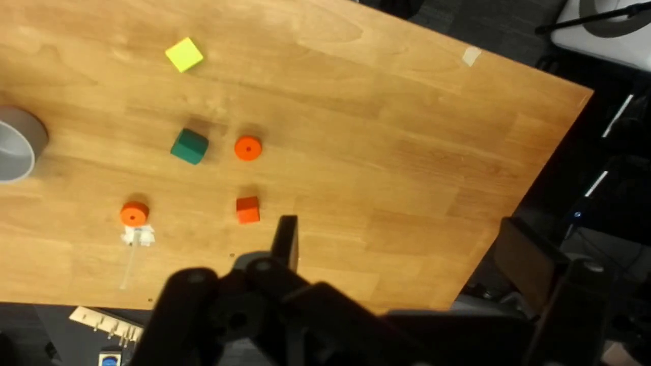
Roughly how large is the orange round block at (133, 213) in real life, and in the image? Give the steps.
Physical span ≈ 3.9 cm
Endpoints: (131, 226), (136, 201)
Apparent span = sqrt((136 - 131)^2 + (226 - 201)^2) = 25 px
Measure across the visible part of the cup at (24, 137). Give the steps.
Physical span ≈ 8.3 cm
Endpoints: (24, 110), (24, 177)
Apparent span = 177 - 110 = 67 px
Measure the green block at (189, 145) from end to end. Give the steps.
Physical span ≈ 4.0 cm
Endpoints: (176, 139), (204, 153)
Apparent span = sqrt((204 - 176)^2 + (153 - 139)^2) = 31 px
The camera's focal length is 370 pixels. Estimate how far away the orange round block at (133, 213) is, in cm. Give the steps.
Distance from the camera = focal length * physical span / apparent span = 370 * 3.9 / 25 = 57.7 cm
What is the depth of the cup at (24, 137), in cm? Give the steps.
Distance from the camera = focal length * physical span / apparent span = 370 * 8.3 / 67 = 45.8 cm
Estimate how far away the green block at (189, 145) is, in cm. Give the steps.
Distance from the camera = focal length * physical span / apparent span = 370 * 4.0 / 31 = 47.7 cm
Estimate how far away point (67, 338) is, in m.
0.981
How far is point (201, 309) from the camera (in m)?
0.095
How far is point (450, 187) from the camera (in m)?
0.674
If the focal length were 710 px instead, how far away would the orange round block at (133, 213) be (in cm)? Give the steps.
Distance from the camera = focal length * physical span / apparent span = 710 * 3.9 / 25 = 110.8 cm
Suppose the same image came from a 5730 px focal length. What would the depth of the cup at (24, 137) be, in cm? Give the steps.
Distance from the camera = focal length * physical span / apparent span = 5730 * 8.3 / 67 = 709.8 cm
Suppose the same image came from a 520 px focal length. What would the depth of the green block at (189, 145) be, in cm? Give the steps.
Distance from the camera = focal length * physical span / apparent span = 520 * 4.0 / 31 = 67.1 cm
